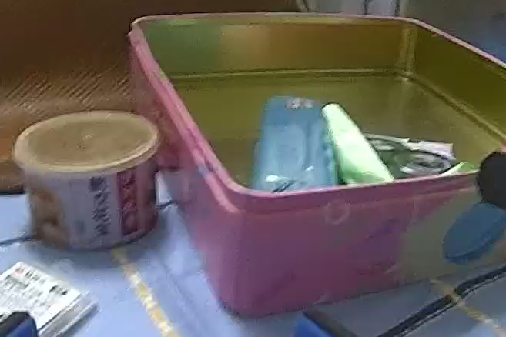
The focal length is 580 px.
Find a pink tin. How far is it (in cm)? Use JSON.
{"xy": [314, 244], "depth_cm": 26.2}
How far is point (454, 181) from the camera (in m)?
0.263
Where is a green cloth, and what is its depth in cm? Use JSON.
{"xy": [353, 148], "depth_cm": 36.1}
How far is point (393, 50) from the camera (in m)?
0.557
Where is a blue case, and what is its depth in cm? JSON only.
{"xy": [287, 144], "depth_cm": 36.2}
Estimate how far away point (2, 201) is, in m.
0.382
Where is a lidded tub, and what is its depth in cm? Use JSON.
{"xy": [91, 175], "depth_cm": 30.7}
